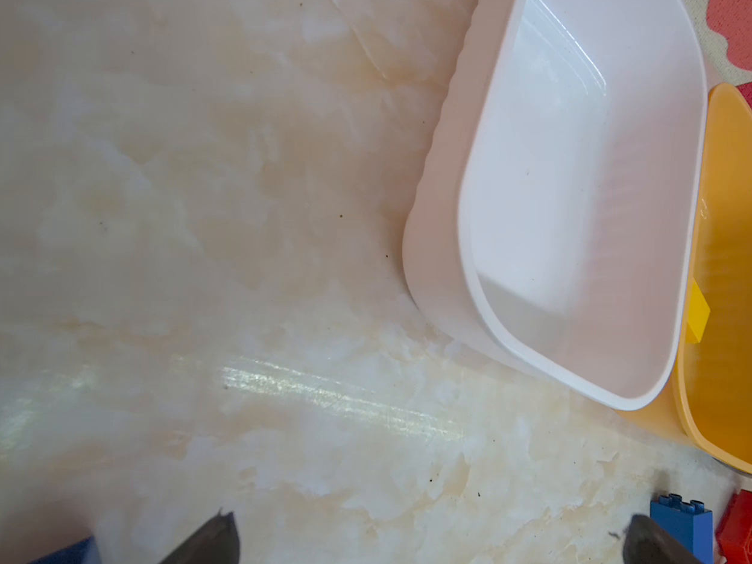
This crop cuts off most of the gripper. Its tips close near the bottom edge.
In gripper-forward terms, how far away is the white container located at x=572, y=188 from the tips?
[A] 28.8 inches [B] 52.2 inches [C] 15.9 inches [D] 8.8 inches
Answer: D
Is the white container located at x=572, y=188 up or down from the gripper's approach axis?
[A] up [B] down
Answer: A
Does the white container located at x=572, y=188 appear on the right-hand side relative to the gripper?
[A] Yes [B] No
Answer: A
